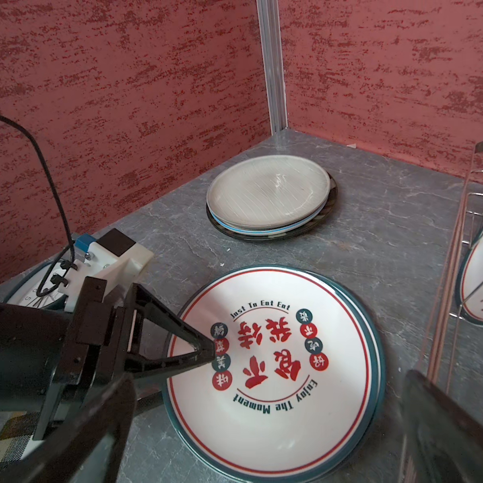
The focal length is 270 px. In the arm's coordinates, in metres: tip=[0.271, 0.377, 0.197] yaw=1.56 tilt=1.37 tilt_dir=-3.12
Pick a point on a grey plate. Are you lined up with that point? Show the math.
Grey plate: pixel (269, 194)
Spot straight below the gripper: below the image
Offset right in the image ≈ -0.007 m
Offset up in the image ≈ 0.361 m
Image right, in the arm's axes = (cos(yaw), sin(yaw)) = (cos(1.56), sin(1.56)) = (0.011, 1.000)
Image up, in the arm's axes = (-sin(yaw), cos(yaw)) = (-1.000, 0.011)
Move = offset right × image right + offset up × image up = -0.007 × (0.011, 1.000) + 0.361 × (-1.000, 0.011) = (-0.361, -0.003) m
Target = tip + move = (0.271, 0.377) + (-0.361, -0.003) = (-0.090, 0.374) m
Distance to move = √((-0.361)² + (-0.003)²) = 0.361 m
Lined up (within 0.02 m)? 0.361 ≥ 0.02, so no
